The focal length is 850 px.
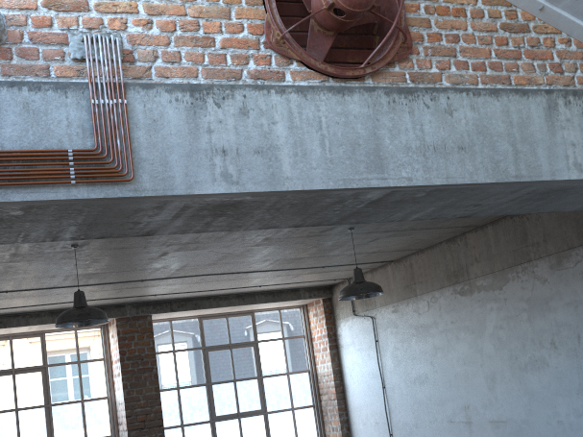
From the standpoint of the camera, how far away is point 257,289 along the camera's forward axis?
13.4m

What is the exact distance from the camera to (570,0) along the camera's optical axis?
6045 mm

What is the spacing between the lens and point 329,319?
1415cm

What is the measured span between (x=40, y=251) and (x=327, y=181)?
3990 mm

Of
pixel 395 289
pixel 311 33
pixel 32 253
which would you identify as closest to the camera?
pixel 311 33

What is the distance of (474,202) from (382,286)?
6.43 meters

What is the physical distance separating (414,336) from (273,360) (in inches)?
134

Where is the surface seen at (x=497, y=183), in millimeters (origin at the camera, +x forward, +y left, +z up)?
(5718, -1382, 232)

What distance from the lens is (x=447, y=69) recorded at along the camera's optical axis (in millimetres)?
5864

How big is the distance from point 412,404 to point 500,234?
3261mm

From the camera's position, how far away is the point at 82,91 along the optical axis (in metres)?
4.75

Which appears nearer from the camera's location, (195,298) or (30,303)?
(30,303)

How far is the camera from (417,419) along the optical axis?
11.8m

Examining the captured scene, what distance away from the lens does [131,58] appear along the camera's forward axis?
5020 mm

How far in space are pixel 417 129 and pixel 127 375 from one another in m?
8.42

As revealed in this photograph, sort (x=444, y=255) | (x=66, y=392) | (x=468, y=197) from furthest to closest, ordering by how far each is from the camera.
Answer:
(x=66, y=392) → (x=444, y=255) → (x=468, y=197)

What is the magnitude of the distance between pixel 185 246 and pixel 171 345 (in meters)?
5.28

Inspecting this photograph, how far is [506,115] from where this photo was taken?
19.1 feet

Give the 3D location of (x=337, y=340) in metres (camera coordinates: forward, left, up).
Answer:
(14.08, -0.77, -2.03)

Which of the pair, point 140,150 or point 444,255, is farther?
point 444,255

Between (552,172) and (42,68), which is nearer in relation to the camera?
(42,68)

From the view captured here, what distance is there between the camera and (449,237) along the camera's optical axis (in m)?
10.9

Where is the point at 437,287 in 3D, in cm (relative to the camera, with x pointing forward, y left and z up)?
(1120, -193, -91)
